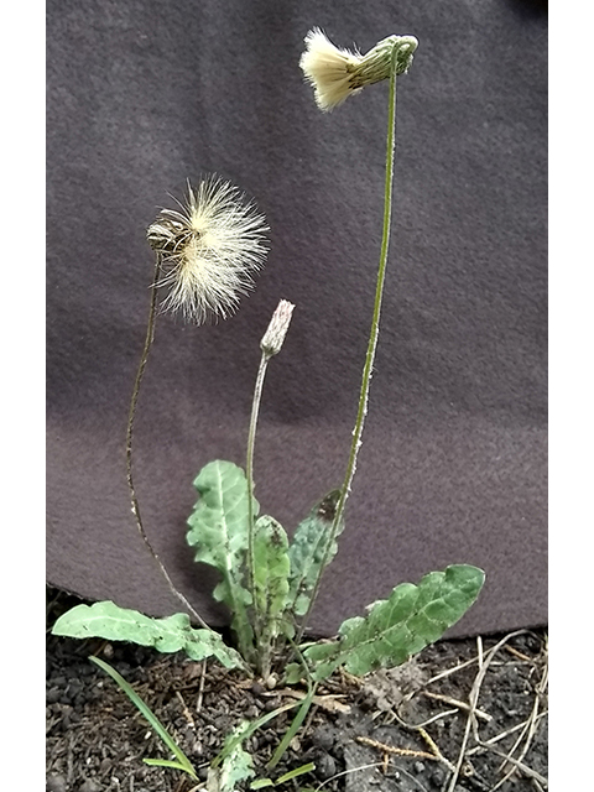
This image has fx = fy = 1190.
[request] Estimate the camera's range to the green leaf near (224, 536).
A. 0.317 metres
B. 0.473 metres
C. 0.708 metres
[reply] B
[request] Can you estimate how far the green leaf near (224, 536) is from the dandelion-like seed head near (209, 250)?
A. 0.088 metres
B. 0.129 metres
[reply] B
[request] For this image, determine the depth of the dandelion-like seed head near (209, 250).
A. 1.787 metres
B. 3.791 metres
C. 0.397 metres
D. 0.843 metres
[reply] C
[request] How far does point (512, 290) sit from point (281, 387)?
A. 0.074 metres
B. 0.125 metres
C. 0.210 metres
D. 0.354 metres
[reply] B
[request] Let me know the depth of point (338, 228).
A. 1.208 metres
B. 0.556 metres
C. 2.624 metres
D. 5.698 metres
[reply] B
[request] If I'm looking through this camera, how far away is point (281, 387)?
A. 0.571 metres
B. 1.237 metres
C. 0.264 metres
[reply] A
[request] Looking at this photo, what's the depth of point (512, 290)?
A. 0.358 metres
B. 0.218 metres
C. 0.587 metres
D. 0.133 metres
[reply] C
